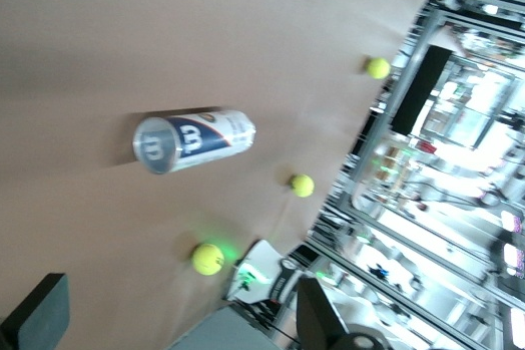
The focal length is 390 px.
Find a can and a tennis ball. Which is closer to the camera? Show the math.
Can: at (174, 142), depth ≈ 49.3 cm
Tennis ball: at (301, 183), depth ≈ 117.5 cm
Comparison: 49.3 < 117.5
Answer: can
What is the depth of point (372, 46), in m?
1.220
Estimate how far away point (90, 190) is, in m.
0.504
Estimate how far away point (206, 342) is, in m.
1.123
